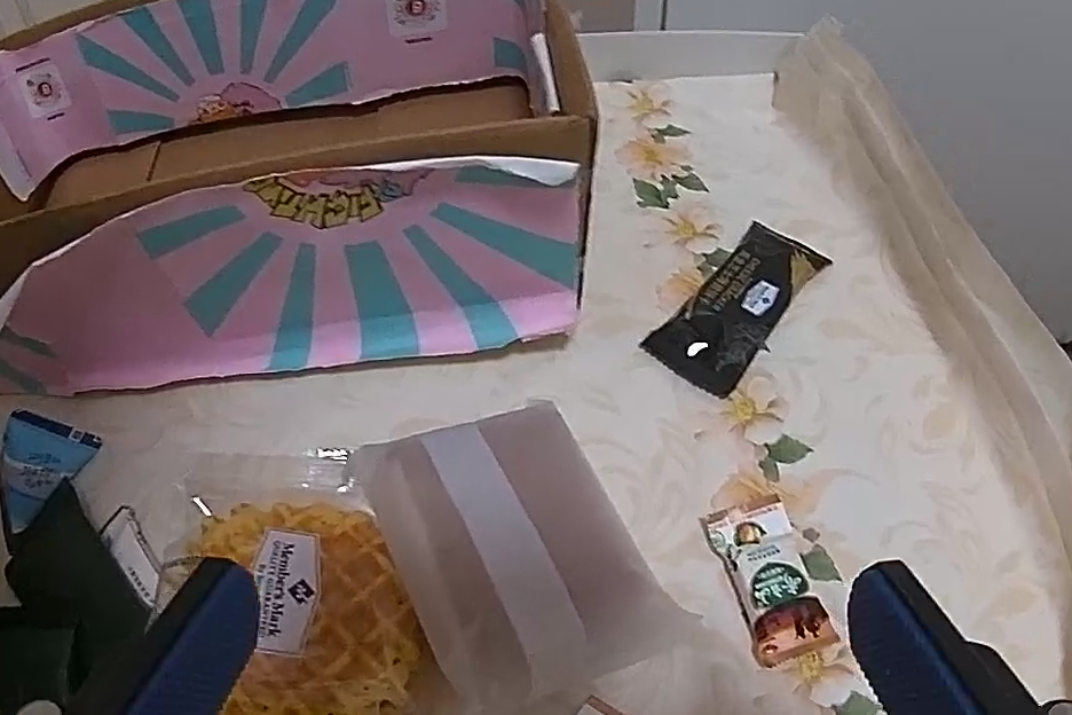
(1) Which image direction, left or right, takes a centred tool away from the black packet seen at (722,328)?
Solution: left
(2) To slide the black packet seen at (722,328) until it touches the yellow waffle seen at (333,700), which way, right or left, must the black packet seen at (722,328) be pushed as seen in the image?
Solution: left
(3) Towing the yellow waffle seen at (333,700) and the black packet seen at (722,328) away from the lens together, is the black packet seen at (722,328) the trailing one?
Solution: no
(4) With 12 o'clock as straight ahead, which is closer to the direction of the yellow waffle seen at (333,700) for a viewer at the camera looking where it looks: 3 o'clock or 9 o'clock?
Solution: 9 o'clock
